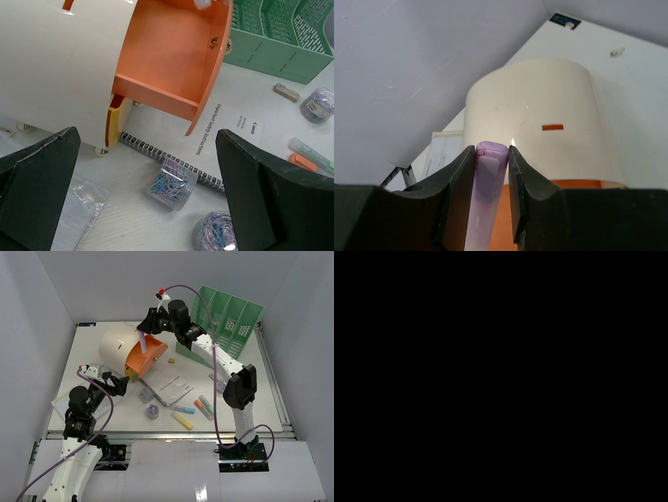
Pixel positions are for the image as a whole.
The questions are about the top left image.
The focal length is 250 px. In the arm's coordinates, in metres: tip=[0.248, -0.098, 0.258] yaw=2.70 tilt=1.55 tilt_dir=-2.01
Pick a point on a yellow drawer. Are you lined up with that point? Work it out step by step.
Yellow drawer: at (112, 123)
Where the gripper would land if lowered straight down: (113, 227)
Error right in the picture: about -0.020 m
Error up in the picture: about 0.065 m
Picture right, in the arm's axes = (cos(yaw), sin(yaw)) = (cos(2.70), sin(2.70)) = (-0.904, 0.427)
Picture up, in the arm's axes = (-sin(yaw), cos(yaw)) = (-0.427, -0.904)
Move = error right * picture right + error up * picture up = -0.020 * (-0.904, 0.427) + 0.065 * (-0.427, -0.904) = (-0.010, -0.067) m
Target = tip + move = (0.248, -0.098) + (-0.010, -0.067) = (0.238, -0.165) m
Distance to move = sqrt((-0.010)^2 + (-0.067)^2) = 0.068 m
Lined up (within 0.02 m)? 0.068 >= 0.02, so no
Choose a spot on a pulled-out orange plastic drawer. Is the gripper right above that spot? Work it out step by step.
Pulled-out orange plastic drawer: at (167, 46)
Where the gripper would land if lowered straight down: (113, 227)
Error right in the picture: about 0.031 m
Error up in the picture: about 0.161 m
Picture right, in the arm's axes = (cos(yaw), sin(yaw)) = (cos(2.70), sin(2.70)) = (-0.904, 0.427)
Picture up, in the arm's axes = (-sin(yaw), cos(yaw)) = (-0.427, -0.904)
Move = error right * picture right + error up * picture up = 0.031 * (-0.904, 0.427) + 0.161 * (-0.427, -0.904) = (-0.097, -0.132) m
Target = tip + move = (0.248, -0.098) + (-0.097, -0.132) = (0.151, -0.230) m
Distance to move = sqrt((-0.097)^2 + (-0.132)^2) = 0.164 m
Lined up (within 0.02 m)? 0.164 >= 0.02, so no
